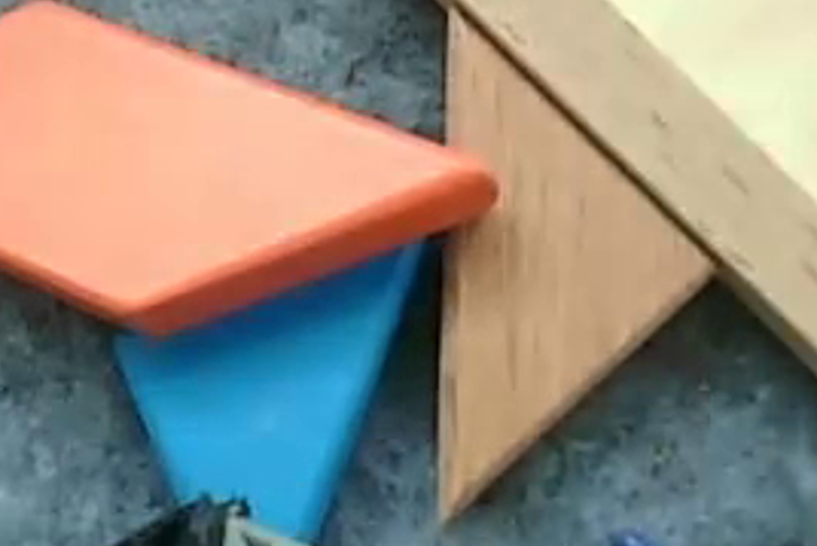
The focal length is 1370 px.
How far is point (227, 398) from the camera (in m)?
0.126
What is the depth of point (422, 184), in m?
0.114
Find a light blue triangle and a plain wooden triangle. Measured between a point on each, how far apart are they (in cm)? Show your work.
Light blue triangle: at (251, 401), depth ≈ 12.6 cm
Plain wooden triangle: at (577, 266), depth ≈ 12.0 cm
Offset across the image ≈ 3.1 cm
Depth offset = 12.6 - 12.0 = 0.6 cm
Straight-line distance = sqrt(offset across the image^2 + depth offset^2) = sqrt(3.1^2 + 0.6^2) = 3.2 cm
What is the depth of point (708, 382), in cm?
12.7
